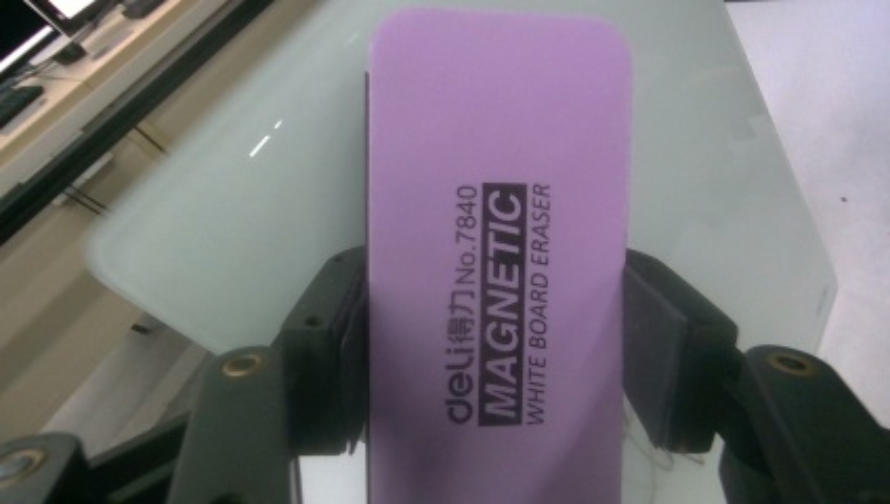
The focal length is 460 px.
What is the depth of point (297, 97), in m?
0.100
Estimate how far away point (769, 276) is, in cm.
22.3
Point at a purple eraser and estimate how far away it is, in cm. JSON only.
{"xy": [498, 89], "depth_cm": 8.3}
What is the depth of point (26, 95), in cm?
125.7
